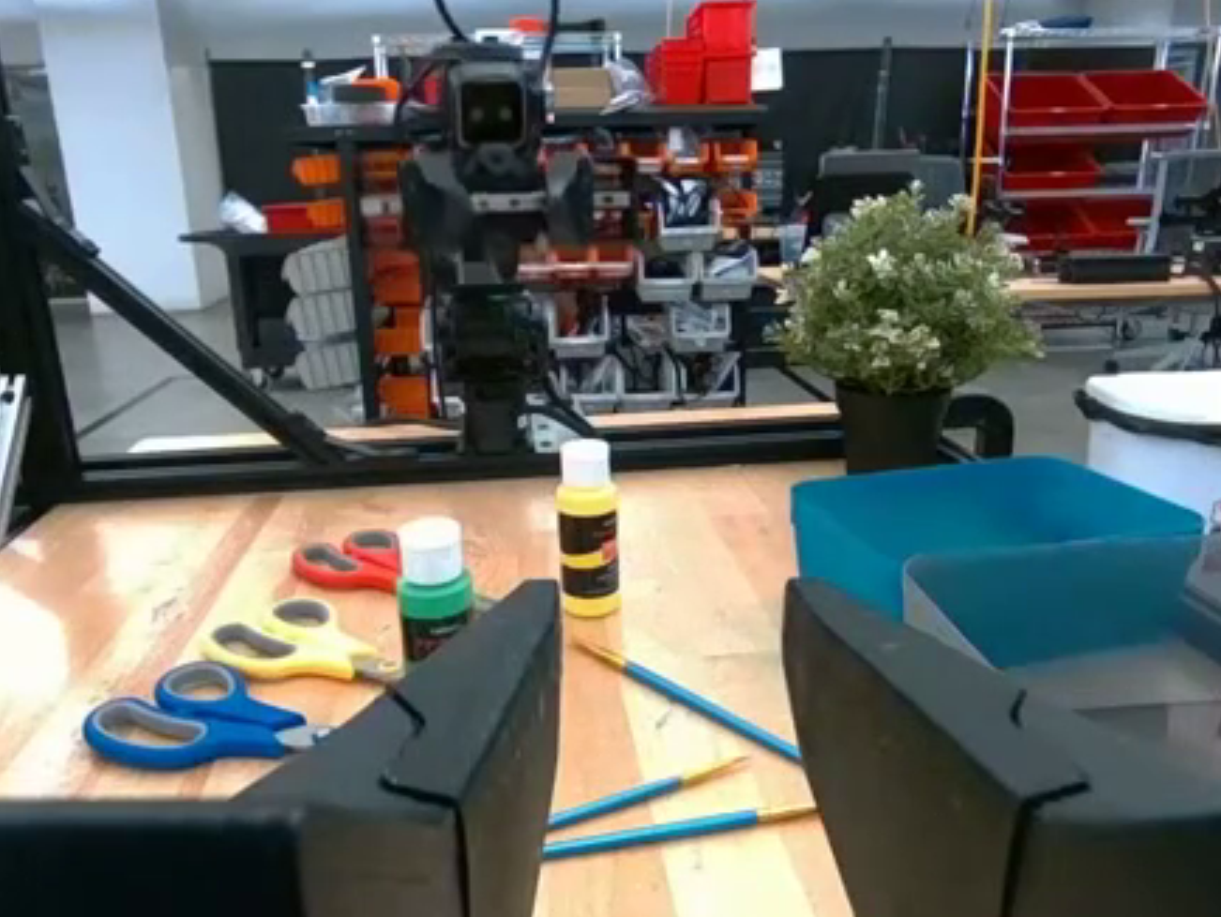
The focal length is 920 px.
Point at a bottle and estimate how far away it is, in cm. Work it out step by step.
Location: (586, 499)
Opposite edges: (586, 440), (586, 614)
Size in the image = 614 − 440 = 174 px
True size ≈ 9.9 cm
Distance = focal length × true size / size in the image = 920 × 9.9 / 174 = 52.3 cm
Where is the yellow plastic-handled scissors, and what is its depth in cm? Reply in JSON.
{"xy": [299, 645], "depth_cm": 48.8}
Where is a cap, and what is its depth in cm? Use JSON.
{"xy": [429, 535], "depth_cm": 39.3}
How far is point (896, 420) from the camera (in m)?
0.678
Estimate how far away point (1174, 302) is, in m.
2.426
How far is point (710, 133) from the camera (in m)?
2.257
